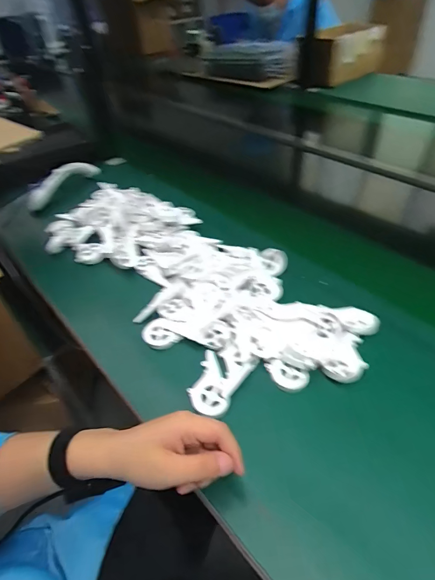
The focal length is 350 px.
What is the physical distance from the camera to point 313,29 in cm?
143.9

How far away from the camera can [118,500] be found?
491 mm

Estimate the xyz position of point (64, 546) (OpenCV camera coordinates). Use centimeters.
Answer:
(-19.2, 32.1, 43.9)

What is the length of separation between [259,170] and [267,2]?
2.639 ft

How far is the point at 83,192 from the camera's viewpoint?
858 millimetres

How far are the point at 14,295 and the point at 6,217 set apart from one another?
0.193 meters

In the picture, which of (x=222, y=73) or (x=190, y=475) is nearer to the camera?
(x=190, y=475)

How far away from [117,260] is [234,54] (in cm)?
143.7

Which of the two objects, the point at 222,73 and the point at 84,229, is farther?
the point at 222,73

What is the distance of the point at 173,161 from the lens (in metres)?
2.043

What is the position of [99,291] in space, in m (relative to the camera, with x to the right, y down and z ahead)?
(-0.224, 0.004, 0.667)

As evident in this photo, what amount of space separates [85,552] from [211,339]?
308 millimetres

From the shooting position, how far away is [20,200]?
825 millimetres

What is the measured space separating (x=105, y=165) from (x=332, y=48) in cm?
106.0

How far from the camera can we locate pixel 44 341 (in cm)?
80.2

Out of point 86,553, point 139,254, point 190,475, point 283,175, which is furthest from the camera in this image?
point 283,175

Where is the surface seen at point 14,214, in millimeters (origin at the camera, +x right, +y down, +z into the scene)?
(-472, -176, 812)

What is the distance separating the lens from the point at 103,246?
655mm

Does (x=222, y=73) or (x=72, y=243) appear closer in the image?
(x=72, y=243)

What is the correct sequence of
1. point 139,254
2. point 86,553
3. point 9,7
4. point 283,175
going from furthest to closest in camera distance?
point 283,175 > point 9,7 > point 139,254 > point 86,553

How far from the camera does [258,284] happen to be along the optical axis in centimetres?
57.8

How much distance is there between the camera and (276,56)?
59.08 inches

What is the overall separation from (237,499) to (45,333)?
611mm
